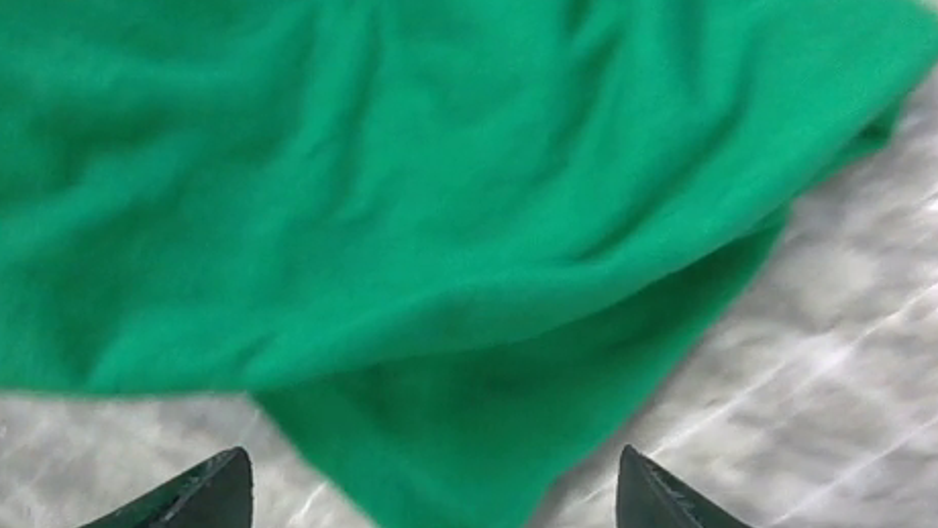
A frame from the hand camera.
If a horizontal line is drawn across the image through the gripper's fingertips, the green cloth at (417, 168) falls above it.
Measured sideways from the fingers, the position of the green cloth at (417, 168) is 0.005 m left.
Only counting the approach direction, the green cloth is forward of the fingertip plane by 0.081 m.
